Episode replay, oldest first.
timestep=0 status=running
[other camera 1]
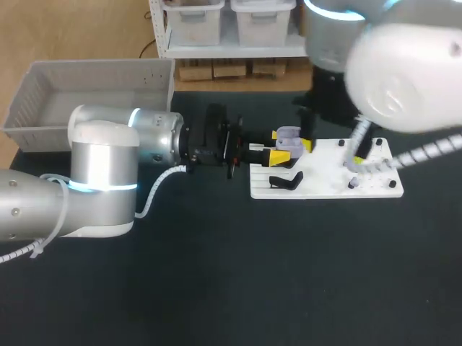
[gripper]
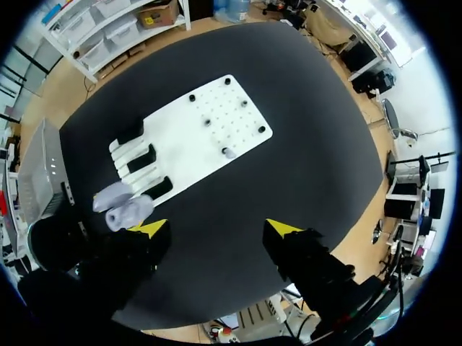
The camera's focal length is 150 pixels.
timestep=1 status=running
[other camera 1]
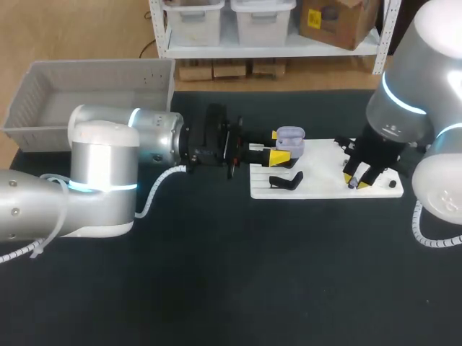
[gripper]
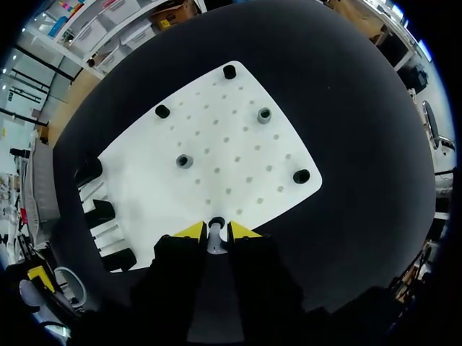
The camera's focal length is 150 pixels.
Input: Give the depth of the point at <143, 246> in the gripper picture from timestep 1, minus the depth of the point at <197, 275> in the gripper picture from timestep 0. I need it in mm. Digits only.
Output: -115
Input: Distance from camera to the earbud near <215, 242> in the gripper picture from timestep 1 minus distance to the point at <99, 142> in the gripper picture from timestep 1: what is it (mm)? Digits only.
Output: -80
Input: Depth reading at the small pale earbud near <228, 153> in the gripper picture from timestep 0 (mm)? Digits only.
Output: 237
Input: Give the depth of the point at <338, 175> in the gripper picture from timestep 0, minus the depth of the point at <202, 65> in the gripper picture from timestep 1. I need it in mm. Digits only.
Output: 137
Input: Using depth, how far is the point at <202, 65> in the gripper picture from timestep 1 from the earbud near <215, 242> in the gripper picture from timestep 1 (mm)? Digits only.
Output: 183
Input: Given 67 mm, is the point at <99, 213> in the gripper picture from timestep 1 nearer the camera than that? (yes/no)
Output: No.
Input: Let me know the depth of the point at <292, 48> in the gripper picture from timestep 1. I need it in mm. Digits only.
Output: 137
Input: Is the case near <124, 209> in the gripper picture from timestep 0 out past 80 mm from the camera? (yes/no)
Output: Yes.
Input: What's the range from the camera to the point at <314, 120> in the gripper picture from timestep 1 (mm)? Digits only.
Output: 125
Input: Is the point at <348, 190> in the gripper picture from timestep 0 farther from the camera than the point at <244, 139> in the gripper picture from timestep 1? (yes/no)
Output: Yes.
